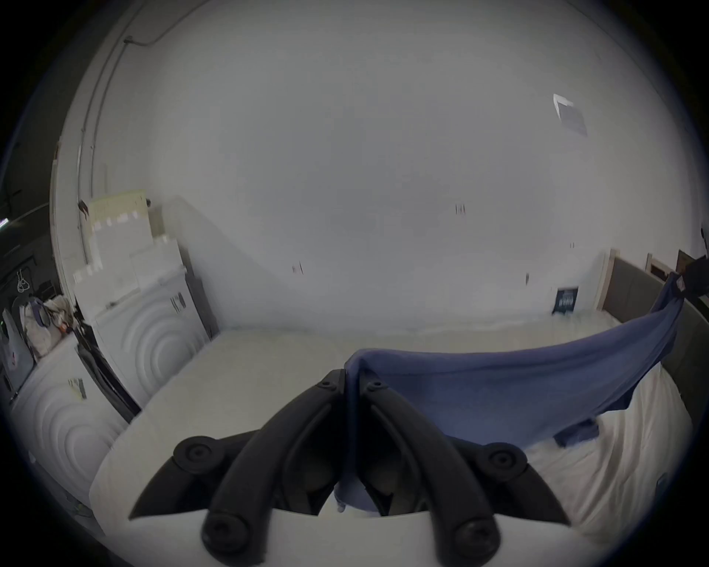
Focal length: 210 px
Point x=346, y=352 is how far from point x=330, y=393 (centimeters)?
64.6 centimeters.
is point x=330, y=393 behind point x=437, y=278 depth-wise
No.
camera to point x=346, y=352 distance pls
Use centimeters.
70.2 centimeters.
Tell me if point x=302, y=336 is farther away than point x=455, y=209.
Yes.
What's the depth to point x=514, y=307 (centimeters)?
74.9 centimeters.
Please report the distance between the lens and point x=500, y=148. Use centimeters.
54.4 centimeters.
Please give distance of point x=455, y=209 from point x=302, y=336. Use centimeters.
75.7 centimeters.
